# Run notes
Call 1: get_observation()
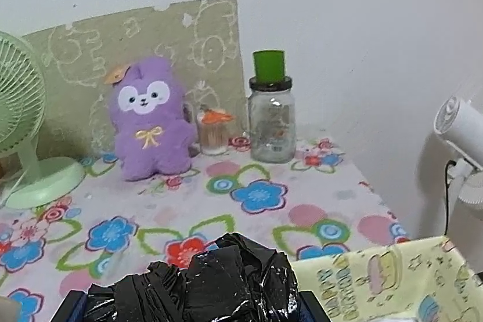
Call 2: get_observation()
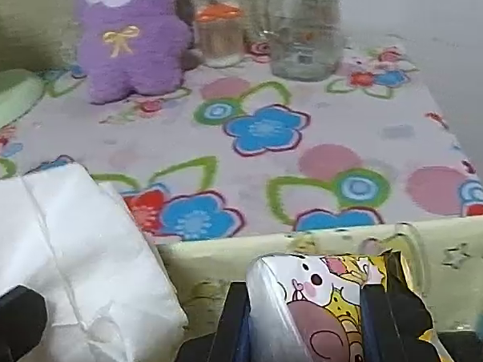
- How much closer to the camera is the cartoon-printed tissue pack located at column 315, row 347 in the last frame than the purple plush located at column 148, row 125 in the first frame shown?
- 486 mm
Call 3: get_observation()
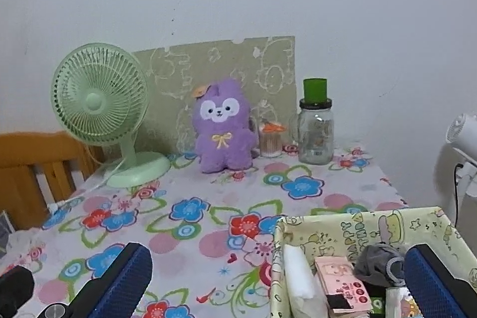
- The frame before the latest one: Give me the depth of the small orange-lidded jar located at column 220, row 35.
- 582 mm
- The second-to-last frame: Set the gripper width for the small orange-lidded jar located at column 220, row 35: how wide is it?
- 60 mm
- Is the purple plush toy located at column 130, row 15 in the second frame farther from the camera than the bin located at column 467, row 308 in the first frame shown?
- yep
